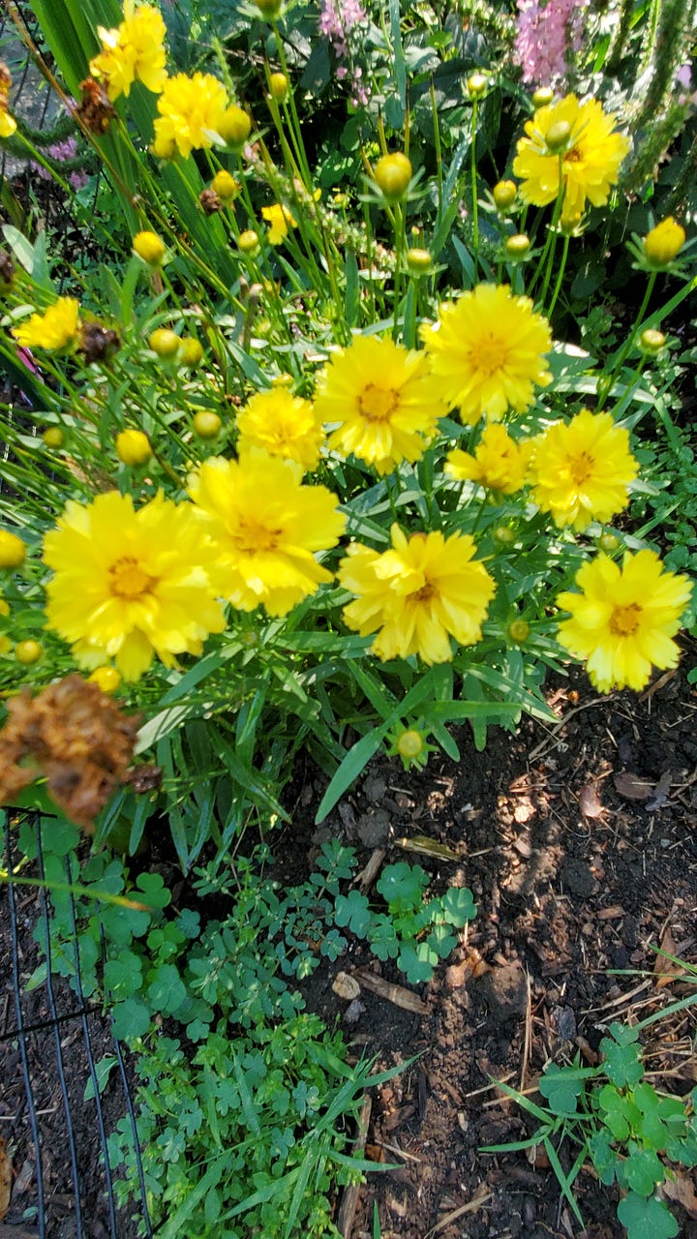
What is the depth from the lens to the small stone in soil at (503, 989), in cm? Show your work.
Edge pixels: (503, 966), (503, 1021)
Physical span parallel to the image plane: about 3.1 cm
Span in the image = 1021 - 966 = 55 px
Focal length: about 760 px
Distance = focal length * physical span / span in the image = 760 * 3.1 / 55 = 42.8 cm
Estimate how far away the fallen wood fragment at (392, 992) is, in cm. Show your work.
Edge pixels: (354, 973), (430, 1012)
Physical span parallel to the image plane: about 4.9 cm
Span in the image = sqrt((430 - 354)^2 + (1012 - 973)^2) = 85 px
Distance = focal length * physical span / span in the image = 760 * 4.9 / 85 = 43.8 cm
